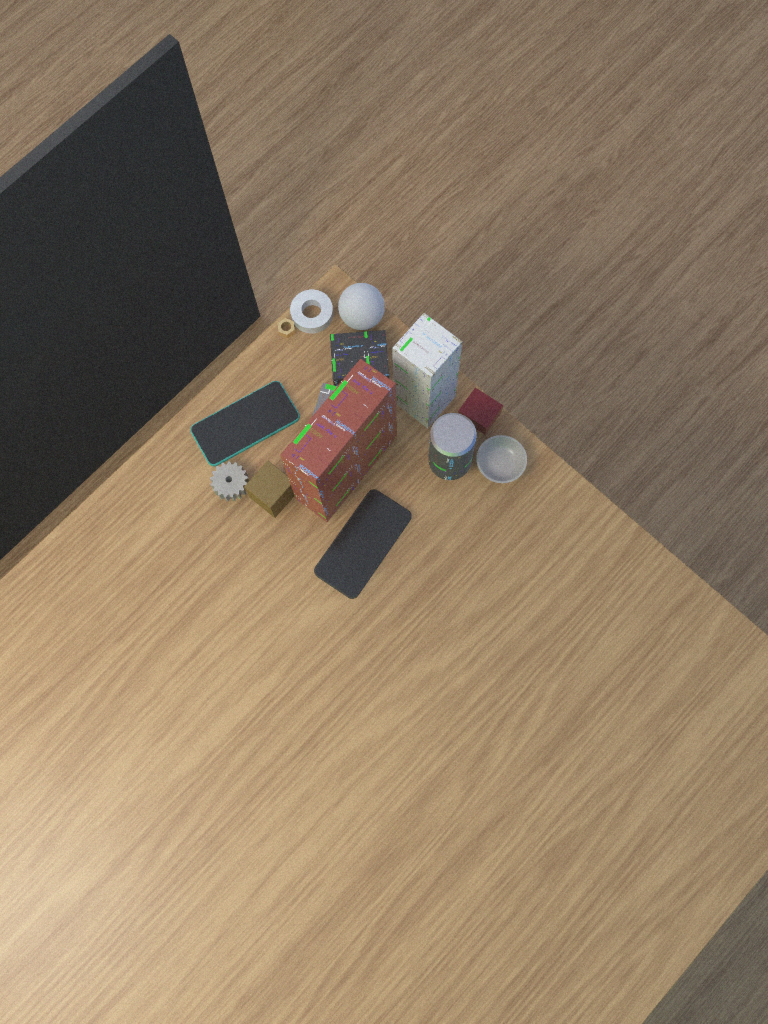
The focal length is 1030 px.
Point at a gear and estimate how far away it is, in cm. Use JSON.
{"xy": [227, 476], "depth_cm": 155.6}
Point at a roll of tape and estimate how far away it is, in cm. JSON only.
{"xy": [307, 301], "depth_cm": 163.9}
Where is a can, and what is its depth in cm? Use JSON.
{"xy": [451, 446], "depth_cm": 145.8}
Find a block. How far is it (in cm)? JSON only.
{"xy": [481, 410], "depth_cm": 156.9}
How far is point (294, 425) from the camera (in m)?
1.60
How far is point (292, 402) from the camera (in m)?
1.60
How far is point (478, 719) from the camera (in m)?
1.48
